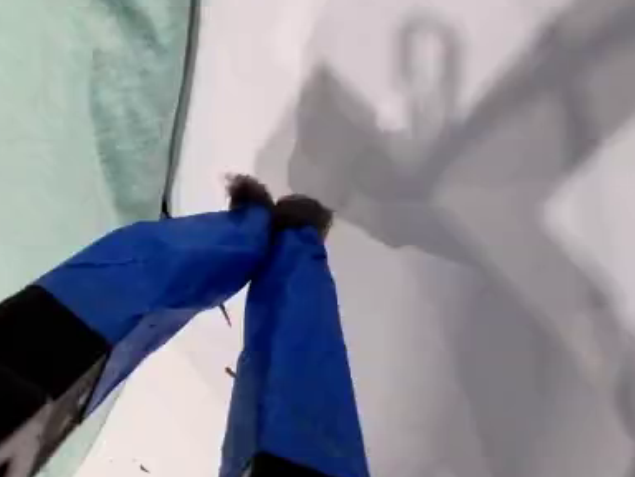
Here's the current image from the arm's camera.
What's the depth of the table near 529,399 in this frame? 16.2 centimeters.
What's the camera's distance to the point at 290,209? 19.1 centimeters.
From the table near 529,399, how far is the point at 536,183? 4.3 centimeters.
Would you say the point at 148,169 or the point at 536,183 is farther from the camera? The point at 148,169.
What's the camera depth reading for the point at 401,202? 17.2 centimeters.
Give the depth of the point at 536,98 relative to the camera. 14.9 centimeters.
